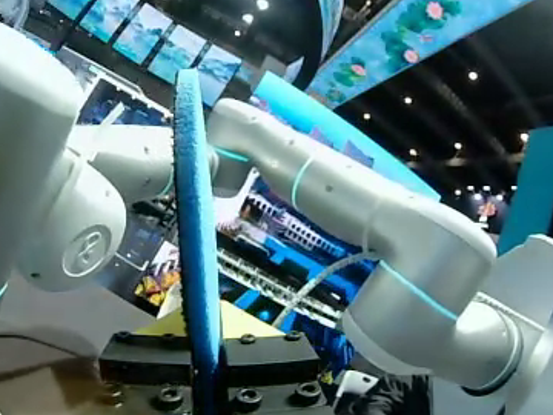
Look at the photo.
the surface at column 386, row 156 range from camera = 98 in
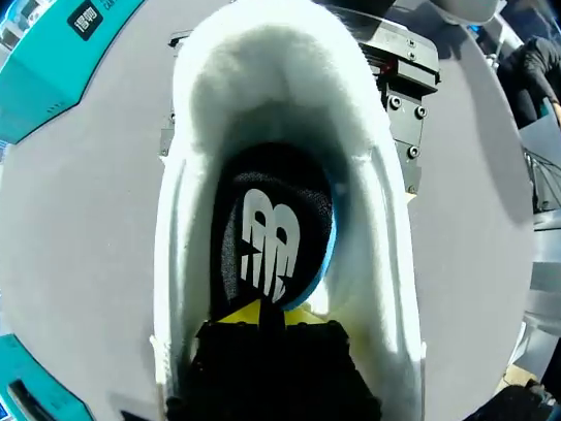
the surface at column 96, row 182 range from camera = 6 in
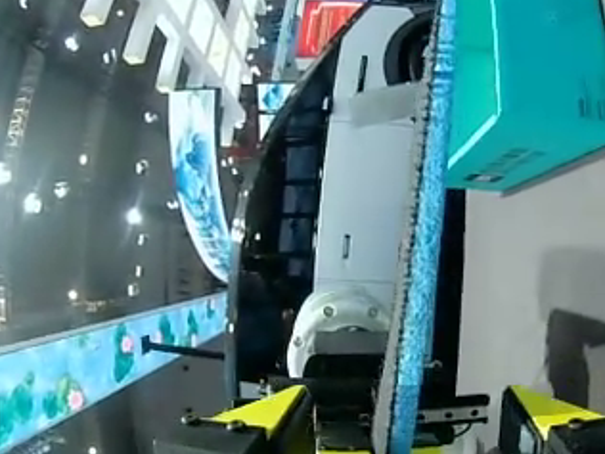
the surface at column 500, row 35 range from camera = 13 in
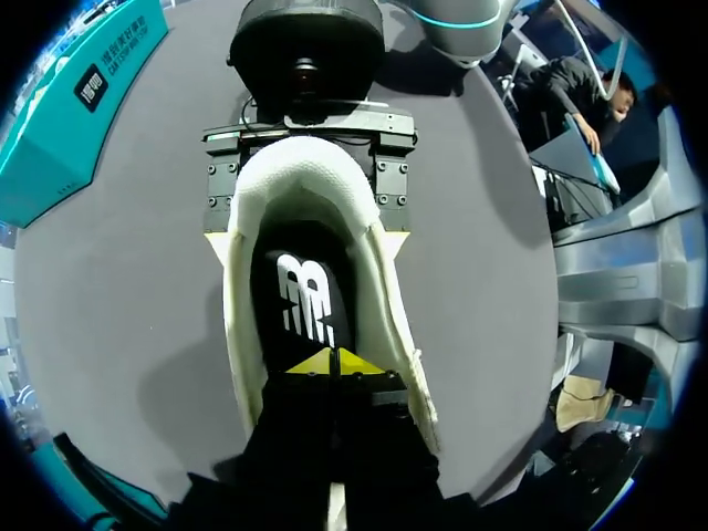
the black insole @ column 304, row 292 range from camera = 5 in
